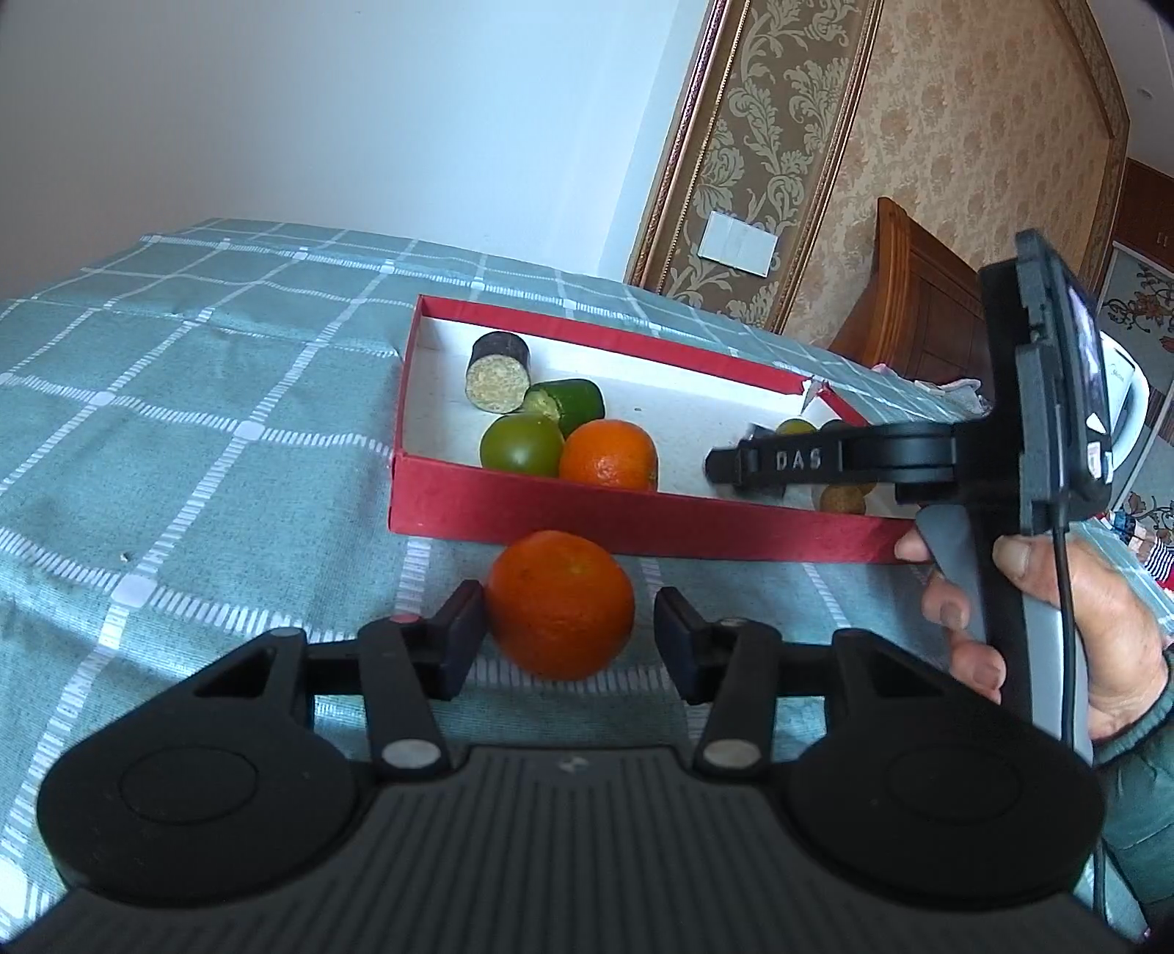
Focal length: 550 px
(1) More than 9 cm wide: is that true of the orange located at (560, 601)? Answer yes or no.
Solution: no
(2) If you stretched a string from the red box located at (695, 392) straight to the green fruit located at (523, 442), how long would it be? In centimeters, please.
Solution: 22 cm
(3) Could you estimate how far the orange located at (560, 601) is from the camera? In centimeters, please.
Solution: 13 cm
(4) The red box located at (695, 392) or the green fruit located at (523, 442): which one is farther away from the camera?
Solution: the red box
